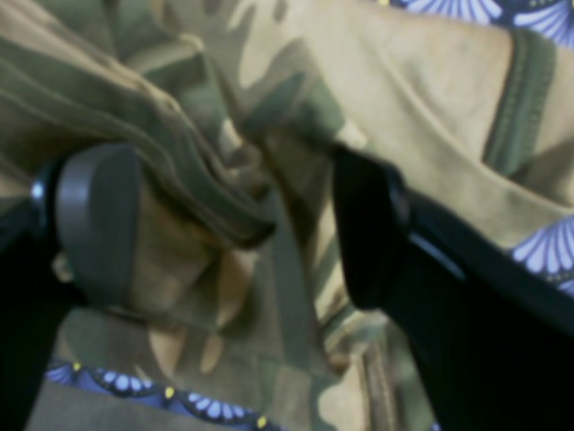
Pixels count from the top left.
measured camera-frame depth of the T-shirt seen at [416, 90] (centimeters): 10.6
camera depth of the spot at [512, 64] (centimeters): 10.6
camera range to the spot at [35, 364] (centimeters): 7.1
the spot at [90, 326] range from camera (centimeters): 13.0
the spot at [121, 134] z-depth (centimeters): 9.5
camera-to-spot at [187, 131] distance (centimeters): 9.7
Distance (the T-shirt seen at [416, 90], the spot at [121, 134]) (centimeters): 7.9
